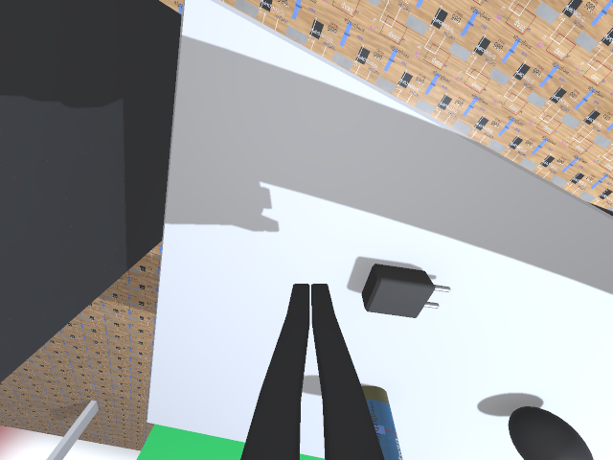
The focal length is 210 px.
How far away does the point at (350, 230) sit from the point where this was shot? -> 0.154 m.
Which would the camera see as farther away: the ball at (545, 436) or the charger at (398, 290)? -> The ball.
How far are the charger at (398, 290) and the ball at (545, 436) from each other? -> 0.281 m.
What's the depth of the point at (460, 21) in this frame? -> 0.617 m.
How far is the point at (206, 129) located from the point at (394, 219)? -> 0.132 m.
